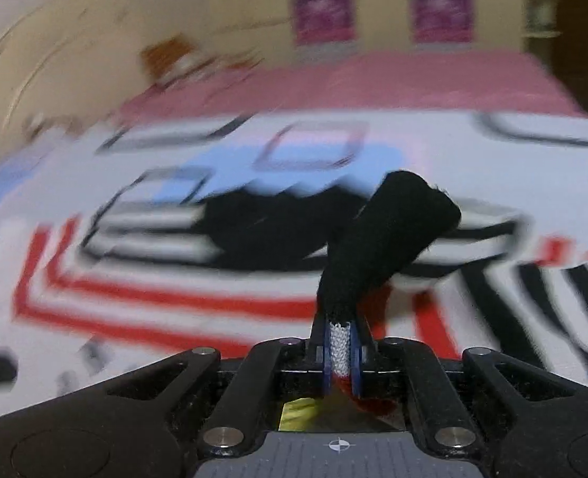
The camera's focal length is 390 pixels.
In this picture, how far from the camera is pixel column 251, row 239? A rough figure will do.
About 30 cm
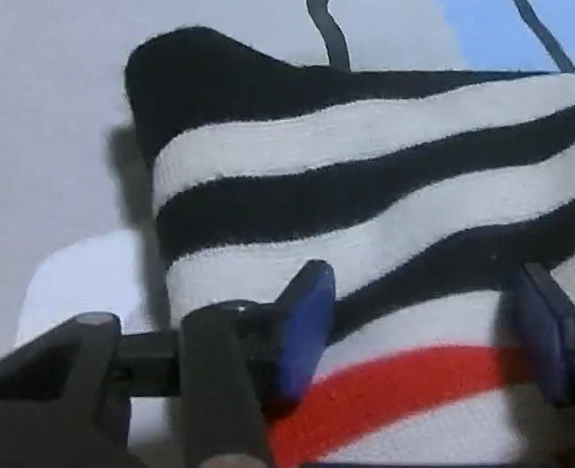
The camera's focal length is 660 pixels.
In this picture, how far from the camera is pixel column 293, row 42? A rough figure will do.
About 28 cm
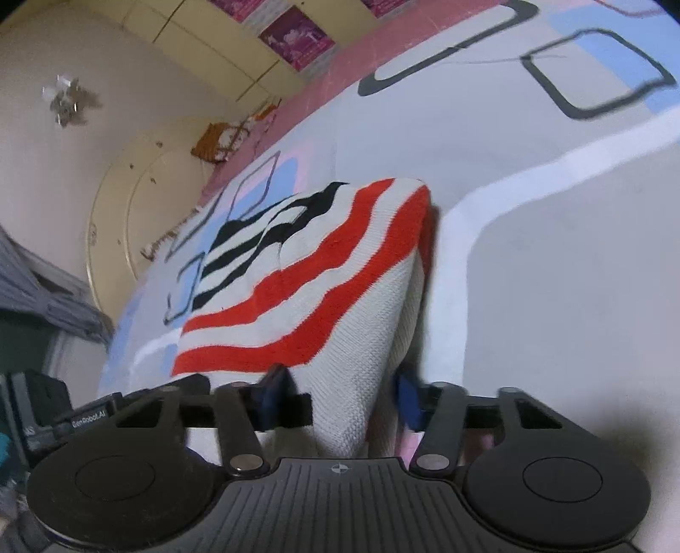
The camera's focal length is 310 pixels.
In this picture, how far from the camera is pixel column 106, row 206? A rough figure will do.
About 126 cm
